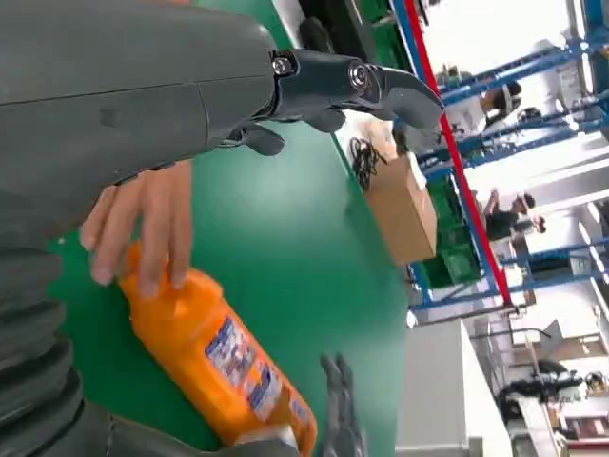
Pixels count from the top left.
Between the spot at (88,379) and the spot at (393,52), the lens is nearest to the spot at (88,379).
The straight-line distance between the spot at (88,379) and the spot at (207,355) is 8.2 cm.
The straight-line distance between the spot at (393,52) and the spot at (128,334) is 190.2 cm.
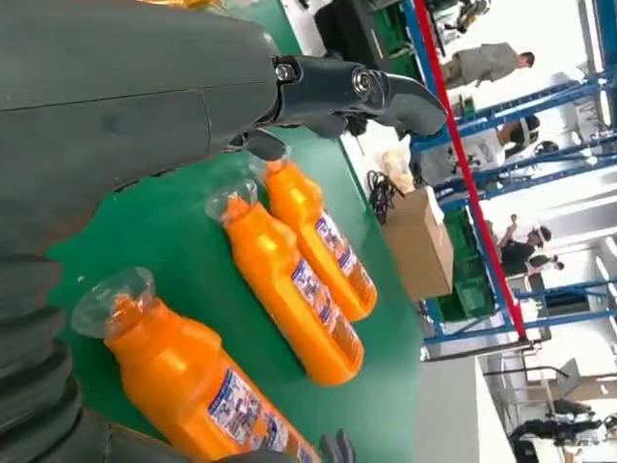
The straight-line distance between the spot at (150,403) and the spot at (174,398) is 1.7 cm.
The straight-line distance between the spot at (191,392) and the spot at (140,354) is 4.2 cm.
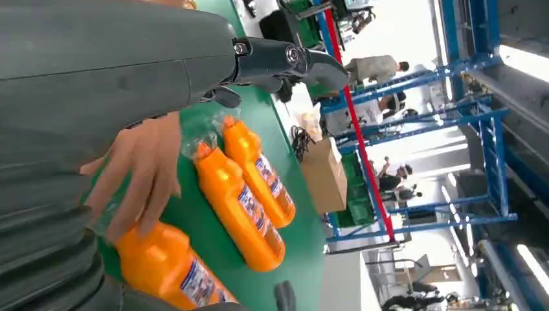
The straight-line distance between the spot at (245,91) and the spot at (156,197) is 44.6 cm.
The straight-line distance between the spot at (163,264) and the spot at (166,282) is 1.7 cm.
